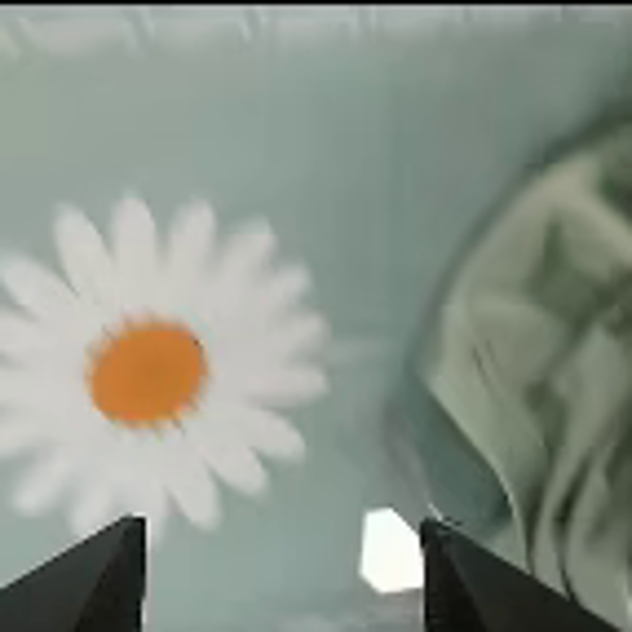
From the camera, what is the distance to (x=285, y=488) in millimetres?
366

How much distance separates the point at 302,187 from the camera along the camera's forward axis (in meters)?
0.344

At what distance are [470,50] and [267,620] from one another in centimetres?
20.9

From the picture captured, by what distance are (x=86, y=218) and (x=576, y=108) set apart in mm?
170

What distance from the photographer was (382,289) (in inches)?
14.19

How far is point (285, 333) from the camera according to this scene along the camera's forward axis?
353mm

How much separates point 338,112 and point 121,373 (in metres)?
0.108

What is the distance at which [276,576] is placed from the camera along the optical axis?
1.228 ft

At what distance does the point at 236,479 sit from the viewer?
359mm

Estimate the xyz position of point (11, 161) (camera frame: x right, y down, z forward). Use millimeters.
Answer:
(-89, -45, 314)

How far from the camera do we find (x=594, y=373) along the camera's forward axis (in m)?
0.383

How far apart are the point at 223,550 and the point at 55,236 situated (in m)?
0.123

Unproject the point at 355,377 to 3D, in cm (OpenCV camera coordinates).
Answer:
(1.4, 2.1, 36.5)

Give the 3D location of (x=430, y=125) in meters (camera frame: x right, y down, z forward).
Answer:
(0.038, -0.062, 0.354)

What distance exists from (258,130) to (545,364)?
0.447 feet

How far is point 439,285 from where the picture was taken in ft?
1.205

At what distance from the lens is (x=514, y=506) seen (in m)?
0.388

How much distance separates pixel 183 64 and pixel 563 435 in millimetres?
187
